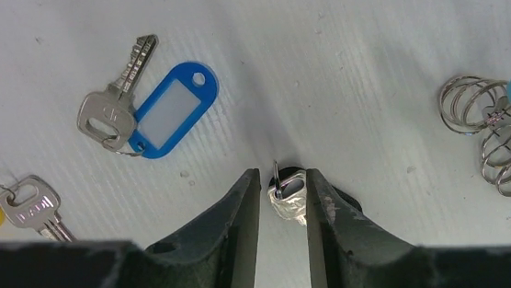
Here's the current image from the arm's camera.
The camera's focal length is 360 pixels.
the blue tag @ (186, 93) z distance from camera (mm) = 152
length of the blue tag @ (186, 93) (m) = 0.05
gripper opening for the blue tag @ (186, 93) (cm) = 2
